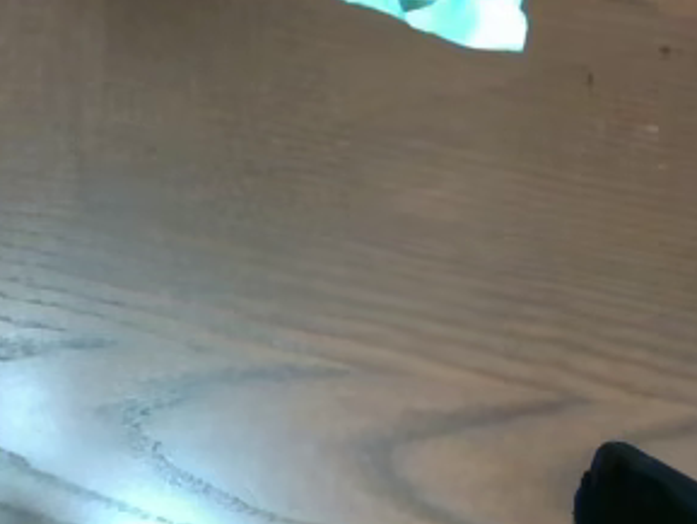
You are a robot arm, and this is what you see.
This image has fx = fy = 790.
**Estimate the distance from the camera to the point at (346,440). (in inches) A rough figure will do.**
Approx. 14 inches

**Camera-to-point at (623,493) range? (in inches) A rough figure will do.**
Approx. 4 inches

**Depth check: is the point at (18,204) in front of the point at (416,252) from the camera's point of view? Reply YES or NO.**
YES

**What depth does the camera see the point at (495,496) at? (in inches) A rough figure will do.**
Approx. 15 inches

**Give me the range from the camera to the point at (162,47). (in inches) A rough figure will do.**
Approx. 12 inches

